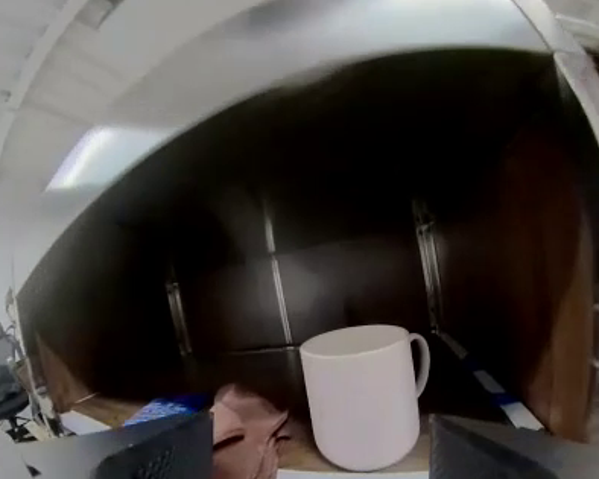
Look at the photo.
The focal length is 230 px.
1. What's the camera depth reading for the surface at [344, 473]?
10.2 centimetres
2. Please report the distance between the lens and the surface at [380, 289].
49.5 centimetres
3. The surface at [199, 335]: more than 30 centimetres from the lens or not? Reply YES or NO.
YES
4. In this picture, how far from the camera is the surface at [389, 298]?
48.4 centimetres
